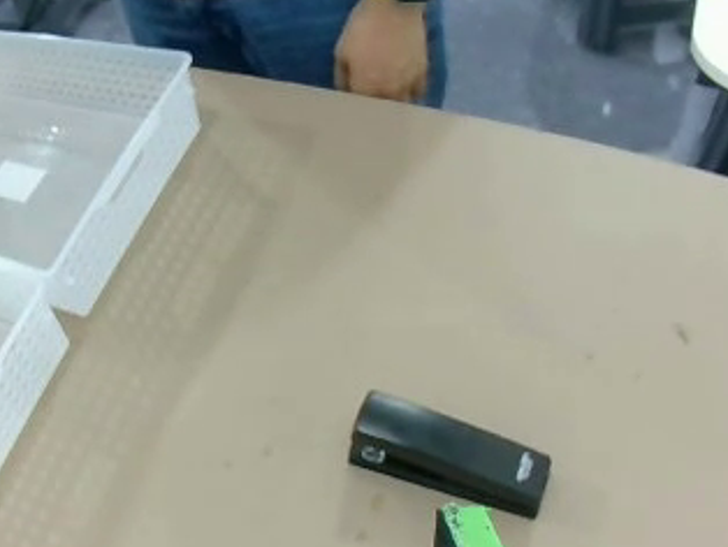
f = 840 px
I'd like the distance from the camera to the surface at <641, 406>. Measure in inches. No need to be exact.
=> 20 inches
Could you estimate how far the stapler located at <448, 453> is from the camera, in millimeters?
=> 454 millimeters
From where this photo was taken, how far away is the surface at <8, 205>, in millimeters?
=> 650 millimeters
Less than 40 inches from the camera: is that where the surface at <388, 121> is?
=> Yes
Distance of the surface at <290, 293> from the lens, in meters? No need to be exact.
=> 0.58 meters
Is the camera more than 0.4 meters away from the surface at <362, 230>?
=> Yes
